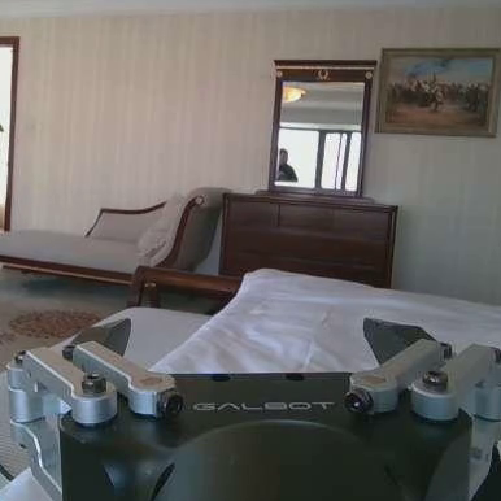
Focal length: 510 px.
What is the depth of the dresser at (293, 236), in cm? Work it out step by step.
Actual size ~ 113.0 cm
Endpoints: (222, 232), (393, 244)
Apparent size = sqrt((393 - 222)**2 + (244 - 232)**2) = 171 px
Depth = focal length * actual size / apparent size = 510 * 113.0 / 171 = 337.0 cm
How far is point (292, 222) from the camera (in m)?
3.422
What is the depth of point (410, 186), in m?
3.661
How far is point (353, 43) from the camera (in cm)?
372.7
